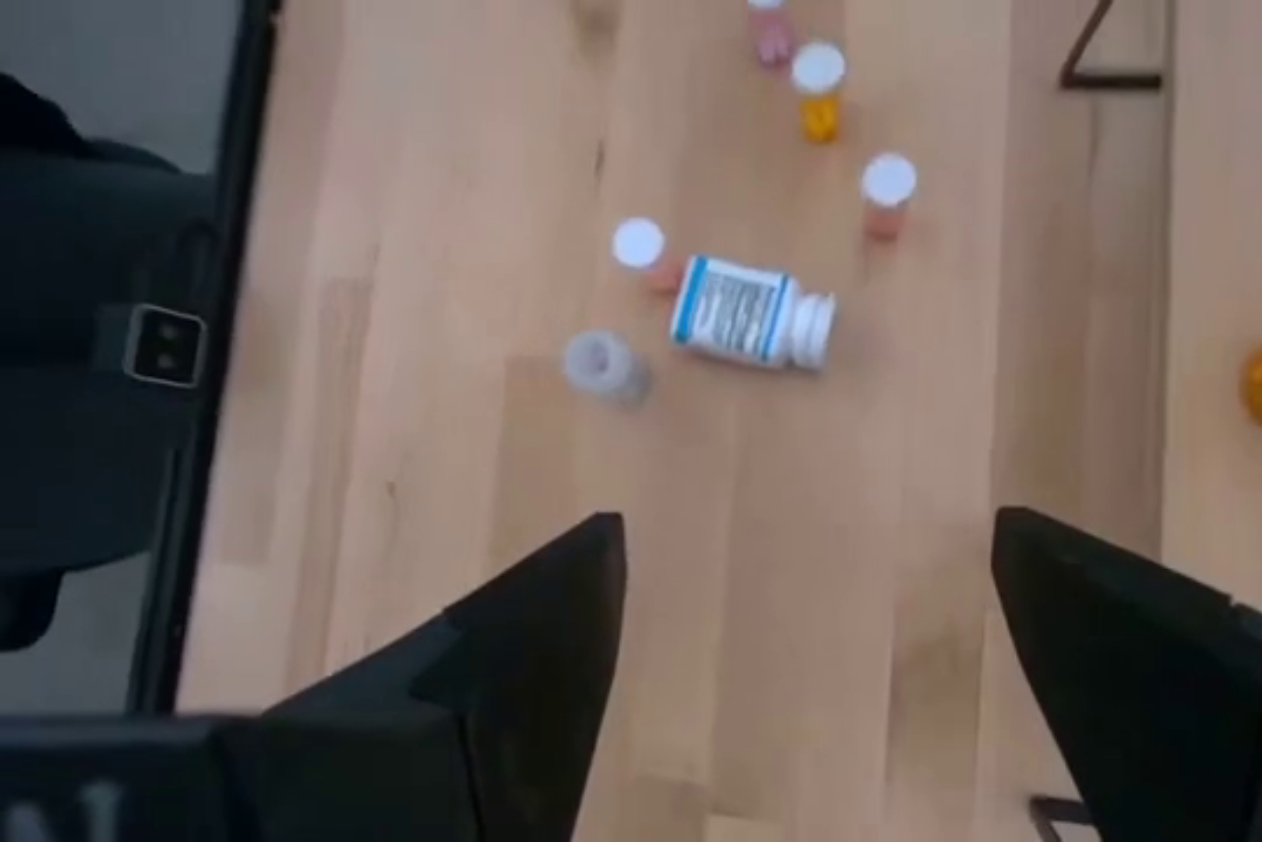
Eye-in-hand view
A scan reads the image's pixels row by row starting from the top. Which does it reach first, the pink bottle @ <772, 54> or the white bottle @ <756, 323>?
the pink bottle
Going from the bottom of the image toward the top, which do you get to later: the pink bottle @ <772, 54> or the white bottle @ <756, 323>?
the pink bottle
